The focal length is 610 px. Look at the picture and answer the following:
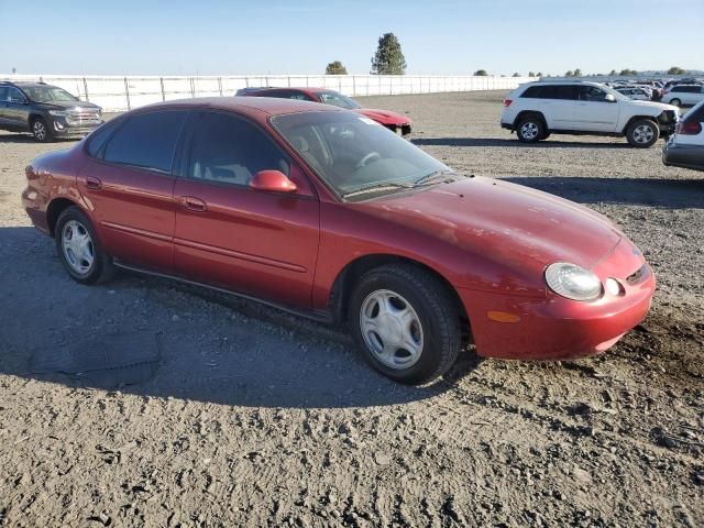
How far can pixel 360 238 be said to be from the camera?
3.49 meters

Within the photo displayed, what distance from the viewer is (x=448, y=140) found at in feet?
57.5

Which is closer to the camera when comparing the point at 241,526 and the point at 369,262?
the point at 241,526

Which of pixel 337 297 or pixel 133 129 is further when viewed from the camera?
pixel 133 129

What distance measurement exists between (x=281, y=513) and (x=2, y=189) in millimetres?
9115

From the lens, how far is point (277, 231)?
381 cm

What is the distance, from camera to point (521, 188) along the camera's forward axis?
4.53 meters

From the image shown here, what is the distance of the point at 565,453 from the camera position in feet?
9.36

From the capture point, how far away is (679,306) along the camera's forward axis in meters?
4.57

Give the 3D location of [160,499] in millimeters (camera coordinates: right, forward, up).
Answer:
(-816, 2582, -1004)

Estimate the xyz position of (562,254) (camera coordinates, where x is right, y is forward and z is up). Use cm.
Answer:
(114, 330, 5)

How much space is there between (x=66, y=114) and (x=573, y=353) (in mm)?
16799

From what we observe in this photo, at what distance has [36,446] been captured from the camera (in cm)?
298

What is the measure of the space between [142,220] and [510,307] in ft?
9.40

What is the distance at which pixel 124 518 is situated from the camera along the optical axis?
97.4 inches

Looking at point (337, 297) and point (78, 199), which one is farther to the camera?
point (78, 199)

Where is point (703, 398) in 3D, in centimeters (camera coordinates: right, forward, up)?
(191, 330, -73)

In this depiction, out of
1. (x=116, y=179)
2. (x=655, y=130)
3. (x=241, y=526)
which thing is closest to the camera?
(x=241, y=526)

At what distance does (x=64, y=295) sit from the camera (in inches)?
196

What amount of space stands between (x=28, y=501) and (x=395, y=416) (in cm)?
174

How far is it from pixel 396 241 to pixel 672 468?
5.62 feet

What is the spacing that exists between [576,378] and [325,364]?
4.94 feet

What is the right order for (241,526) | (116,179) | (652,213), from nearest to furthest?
(241,526) → (116,179) → (652,213)
